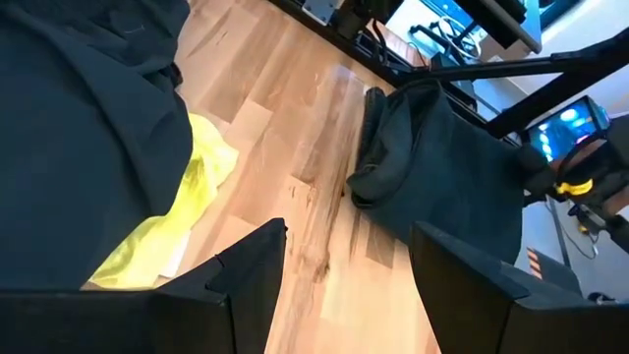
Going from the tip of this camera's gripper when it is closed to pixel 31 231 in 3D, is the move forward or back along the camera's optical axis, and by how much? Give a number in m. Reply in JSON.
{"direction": "forward", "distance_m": 0.063}

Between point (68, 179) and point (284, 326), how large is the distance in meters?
0.221

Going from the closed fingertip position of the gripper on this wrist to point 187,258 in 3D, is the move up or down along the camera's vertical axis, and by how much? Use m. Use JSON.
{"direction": "down", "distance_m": 0.052}

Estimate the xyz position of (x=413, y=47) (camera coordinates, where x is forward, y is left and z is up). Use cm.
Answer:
(68.4, -20.7, 28.8)

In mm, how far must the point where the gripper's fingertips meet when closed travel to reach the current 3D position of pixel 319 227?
274

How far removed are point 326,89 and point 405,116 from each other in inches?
5.40

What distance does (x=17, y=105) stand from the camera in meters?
0.173

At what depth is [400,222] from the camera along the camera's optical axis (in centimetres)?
39.9

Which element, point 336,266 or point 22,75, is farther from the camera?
point 336,266

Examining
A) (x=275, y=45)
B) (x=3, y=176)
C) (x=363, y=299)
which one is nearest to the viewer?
(x=3, y=176)

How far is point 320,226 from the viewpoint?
1.255 feet

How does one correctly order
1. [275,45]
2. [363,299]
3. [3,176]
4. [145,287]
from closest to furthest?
[3,176], [145,287], [363,299], [275,45]

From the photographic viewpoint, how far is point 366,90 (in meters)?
0.550

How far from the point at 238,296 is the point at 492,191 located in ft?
1.571

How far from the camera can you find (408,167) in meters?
0.382

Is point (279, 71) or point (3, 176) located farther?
point (279, 71)

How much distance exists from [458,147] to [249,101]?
30.7cm

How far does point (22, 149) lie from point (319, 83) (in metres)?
0.389

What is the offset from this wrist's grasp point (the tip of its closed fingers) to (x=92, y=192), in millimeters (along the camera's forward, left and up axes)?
(95, 156, 12)

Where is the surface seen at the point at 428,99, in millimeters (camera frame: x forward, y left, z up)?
(456, -161, 116)

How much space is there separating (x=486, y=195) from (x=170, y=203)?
41.0 centimetres

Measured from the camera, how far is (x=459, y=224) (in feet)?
1.350

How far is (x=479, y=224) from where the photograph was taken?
0.426 metres

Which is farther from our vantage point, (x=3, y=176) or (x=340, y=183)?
(x=340, y=183)

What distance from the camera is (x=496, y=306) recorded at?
61 mm

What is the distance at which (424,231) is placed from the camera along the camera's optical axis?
0.092m

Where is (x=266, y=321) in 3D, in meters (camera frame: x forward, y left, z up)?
(0.084, 0.013, -0.037)
